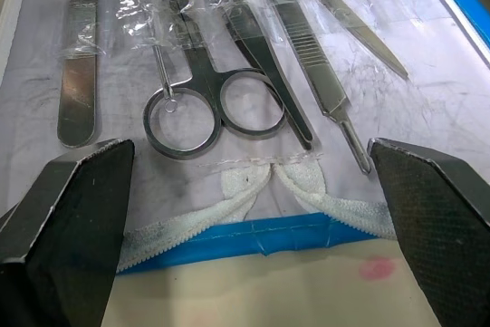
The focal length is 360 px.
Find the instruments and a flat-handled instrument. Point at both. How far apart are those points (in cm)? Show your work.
Instruments: pixel (195, 52), depth ≈ 12.1 cm
Flat-handled instrument: pixel (79, 49), depth ≈ 12.2 cm
Offset in the image plane ≈ 4.0 cm
Depth offset = 12.2 - 12.1 = 0.1 cm
Total distance = √(offset in the image plane² + depth offset²) = √(4.0² + 0.1²) = 4.0 cm
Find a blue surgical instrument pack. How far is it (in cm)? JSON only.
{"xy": [223, 107], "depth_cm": 10.8}
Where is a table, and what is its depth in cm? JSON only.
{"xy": [286, 294], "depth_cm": 8.1}
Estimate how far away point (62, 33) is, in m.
0.125
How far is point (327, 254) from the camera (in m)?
0.087
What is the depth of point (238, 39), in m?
0.125
